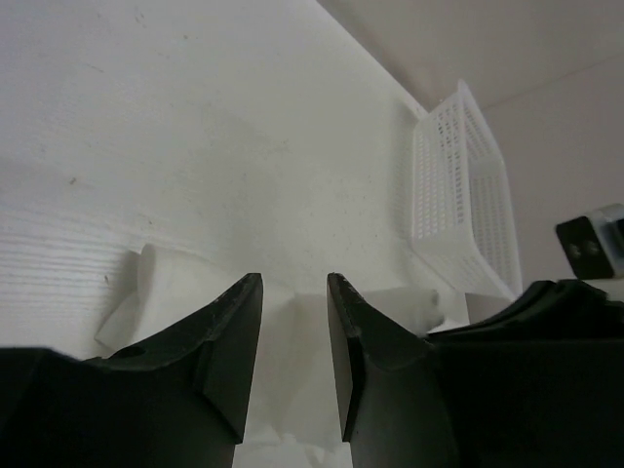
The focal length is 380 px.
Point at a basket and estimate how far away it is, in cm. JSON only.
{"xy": [462, 228], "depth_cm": 51.4}
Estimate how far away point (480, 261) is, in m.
0.53
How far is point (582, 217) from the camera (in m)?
0.23
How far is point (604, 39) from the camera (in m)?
0.65
